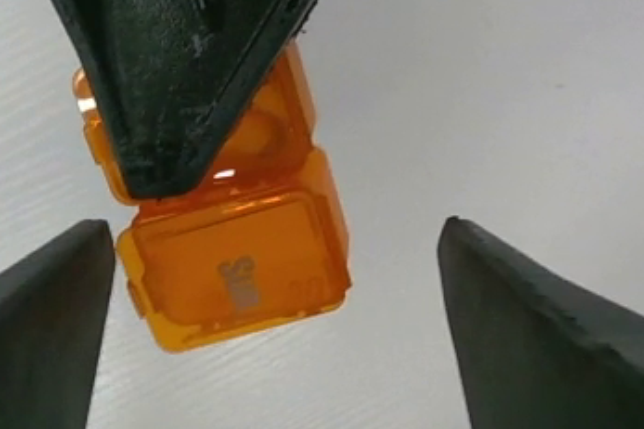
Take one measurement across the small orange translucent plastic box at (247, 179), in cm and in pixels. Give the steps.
True size: about 3.6 cm
Opposite edges: (138, 209), (325, 158)
Apparent size = sqrt((325 - 138)^2 + (209 - 158)^2) = 194 px
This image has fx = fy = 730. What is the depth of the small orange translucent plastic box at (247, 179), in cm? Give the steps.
Depth = focal length * true size / apparent size = 730 * 3.6 / 194 = 13.5 cm
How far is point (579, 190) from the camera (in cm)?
34.3
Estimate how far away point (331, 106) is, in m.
0.329
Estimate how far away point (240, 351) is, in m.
0.334
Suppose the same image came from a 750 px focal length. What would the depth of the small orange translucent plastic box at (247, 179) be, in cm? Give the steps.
Depth = focal length * true size / apparent size = 750 * 3.6 / 194 = 13.9 cm
